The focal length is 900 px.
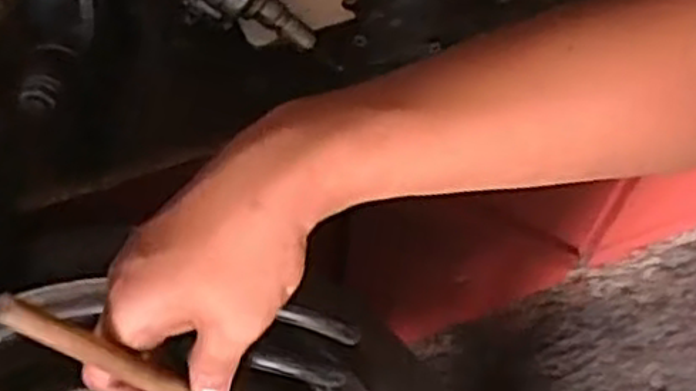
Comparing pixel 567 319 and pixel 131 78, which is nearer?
pixel 131 78

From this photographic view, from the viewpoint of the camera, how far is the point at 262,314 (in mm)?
382

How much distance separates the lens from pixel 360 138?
36.8 cm

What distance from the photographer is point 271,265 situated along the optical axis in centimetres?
37.6

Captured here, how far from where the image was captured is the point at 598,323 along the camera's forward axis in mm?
1500

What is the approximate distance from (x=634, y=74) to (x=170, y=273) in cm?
20.5

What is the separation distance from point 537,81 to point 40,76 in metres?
0.481

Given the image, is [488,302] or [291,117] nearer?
[291,117]

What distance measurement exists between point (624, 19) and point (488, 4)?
23.06 inches

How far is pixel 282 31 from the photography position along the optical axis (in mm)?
866

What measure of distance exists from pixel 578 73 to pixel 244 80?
0.606 metres

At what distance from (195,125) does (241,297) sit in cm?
60.0

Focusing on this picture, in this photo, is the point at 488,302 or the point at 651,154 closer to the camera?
the point at 651,154

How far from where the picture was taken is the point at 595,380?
145.2 cm

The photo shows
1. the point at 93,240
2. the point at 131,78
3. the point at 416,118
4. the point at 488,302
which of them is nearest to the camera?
the point at 416,118

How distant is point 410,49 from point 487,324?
70.1 cm

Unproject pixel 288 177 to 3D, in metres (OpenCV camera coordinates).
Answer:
(-0.024, -0.008, 0.366)

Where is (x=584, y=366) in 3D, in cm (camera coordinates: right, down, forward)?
(36.8, 26.5, 146.6)

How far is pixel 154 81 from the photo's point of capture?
3.032 feet

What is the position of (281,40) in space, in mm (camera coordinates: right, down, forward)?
(-67, -154, 884)

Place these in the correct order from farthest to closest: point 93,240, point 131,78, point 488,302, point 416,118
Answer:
1. point 488,302
2. point 131,78
3. point 93,240
4. point 416,118

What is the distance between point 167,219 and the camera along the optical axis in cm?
37.7

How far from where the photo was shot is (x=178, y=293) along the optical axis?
0.366m
